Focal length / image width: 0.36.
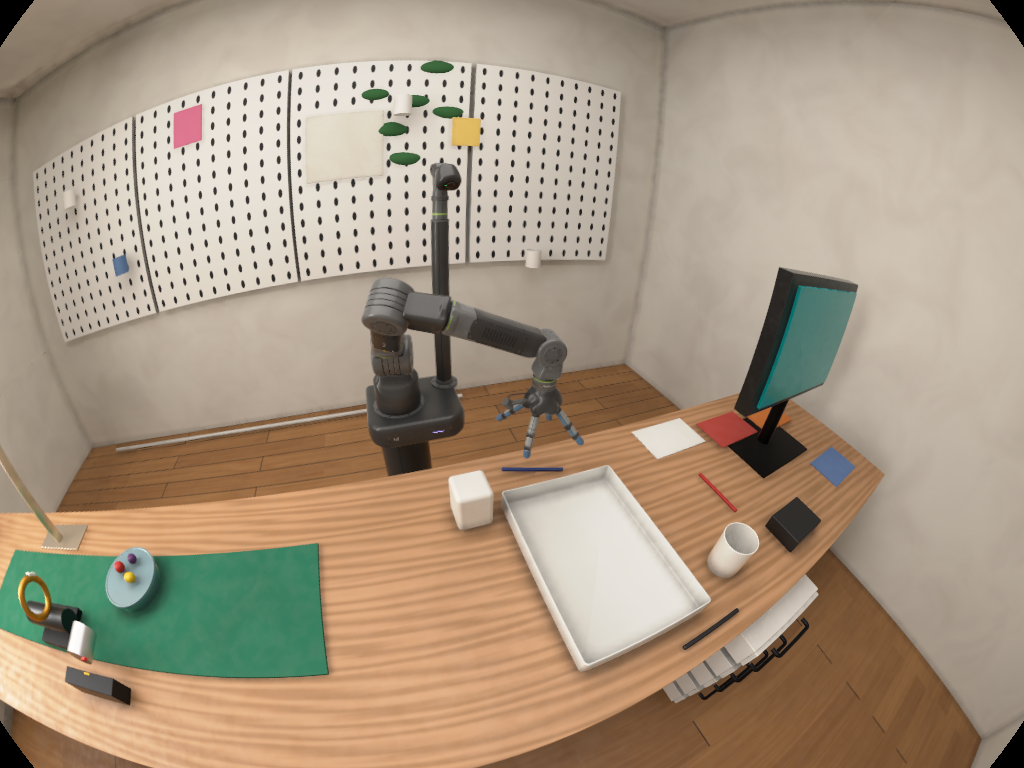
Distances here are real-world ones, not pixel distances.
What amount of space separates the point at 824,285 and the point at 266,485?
2.71 metres

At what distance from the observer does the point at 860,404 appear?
1.30 m

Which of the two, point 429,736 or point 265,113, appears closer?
point 429,736

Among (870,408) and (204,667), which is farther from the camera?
(870,408)

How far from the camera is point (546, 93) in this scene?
182.1 centimetres

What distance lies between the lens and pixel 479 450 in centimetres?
220.6

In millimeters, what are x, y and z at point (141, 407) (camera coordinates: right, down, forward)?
(-2797, 177, 1781)

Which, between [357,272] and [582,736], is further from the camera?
[357,272]

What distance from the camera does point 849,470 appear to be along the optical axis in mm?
1007

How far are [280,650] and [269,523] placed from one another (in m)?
0.37

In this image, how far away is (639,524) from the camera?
87.3 cm

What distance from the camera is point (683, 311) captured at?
8.178 feet

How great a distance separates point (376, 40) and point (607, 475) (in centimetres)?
247.3

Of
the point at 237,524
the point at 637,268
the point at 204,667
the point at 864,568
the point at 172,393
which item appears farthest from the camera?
the point at 637,268

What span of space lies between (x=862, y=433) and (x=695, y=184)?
6.246 feet

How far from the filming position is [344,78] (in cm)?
139.5

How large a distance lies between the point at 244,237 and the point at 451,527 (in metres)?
2.01

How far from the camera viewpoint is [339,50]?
4.297ft

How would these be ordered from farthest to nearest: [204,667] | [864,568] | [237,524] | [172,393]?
[172,393], [864,568], [237,524], [204,667]

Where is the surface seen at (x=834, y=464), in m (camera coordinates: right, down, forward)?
(1.274, 0.318, 1.043)

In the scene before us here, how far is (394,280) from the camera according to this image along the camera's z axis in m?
0.70

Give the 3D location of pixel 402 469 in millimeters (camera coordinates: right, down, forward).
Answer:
(-370, 289, 1190)

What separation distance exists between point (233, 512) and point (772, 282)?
8.764 feet
